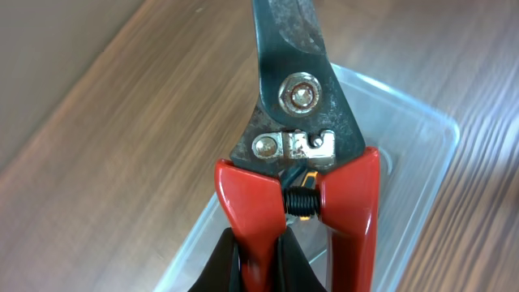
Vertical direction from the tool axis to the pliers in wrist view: up
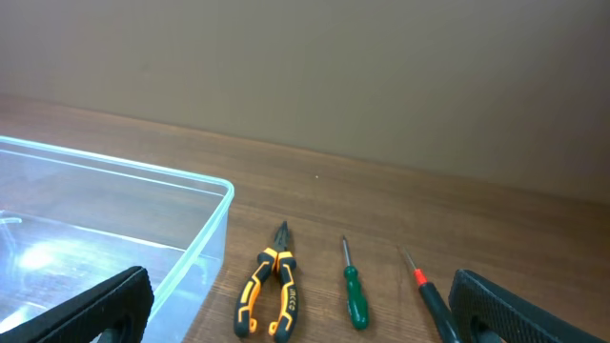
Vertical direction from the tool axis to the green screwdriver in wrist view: down
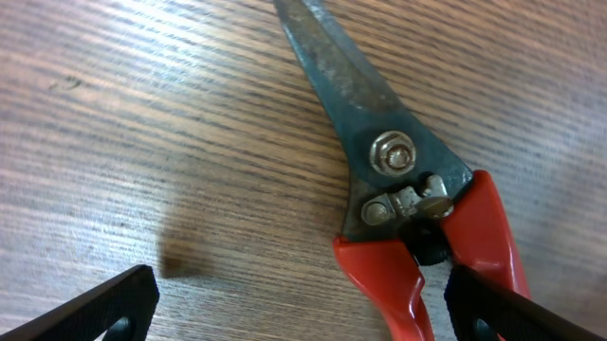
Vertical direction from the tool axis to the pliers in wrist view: up
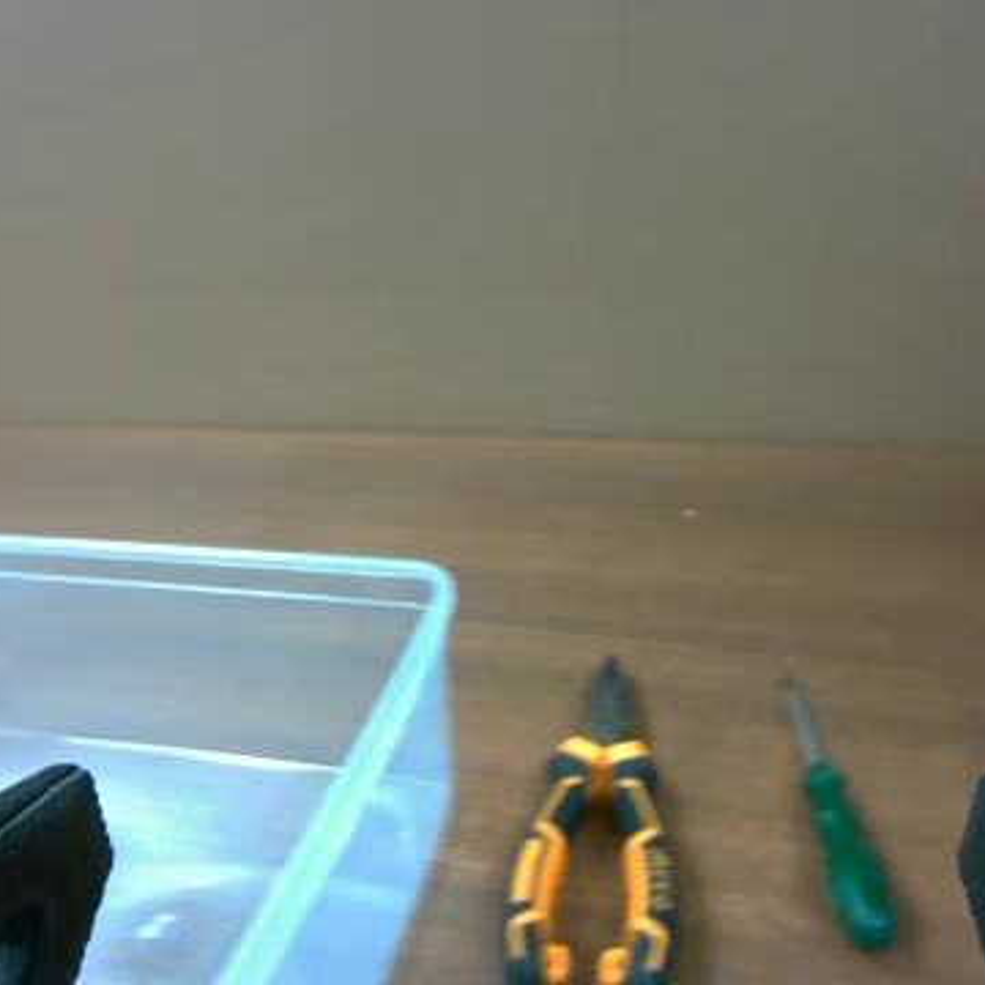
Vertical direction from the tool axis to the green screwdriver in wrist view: down
